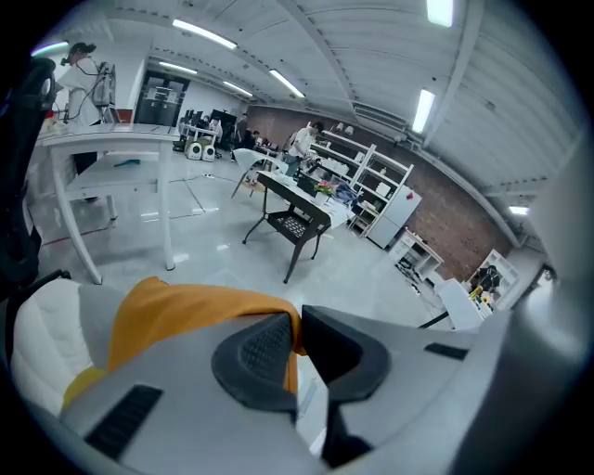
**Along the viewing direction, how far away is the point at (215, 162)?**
Estimated at 3.17 meters.

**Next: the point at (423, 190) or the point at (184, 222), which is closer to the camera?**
Looks like the point at (184, 222).

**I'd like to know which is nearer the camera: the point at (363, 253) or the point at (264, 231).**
The point at (264, 231) sits closer.

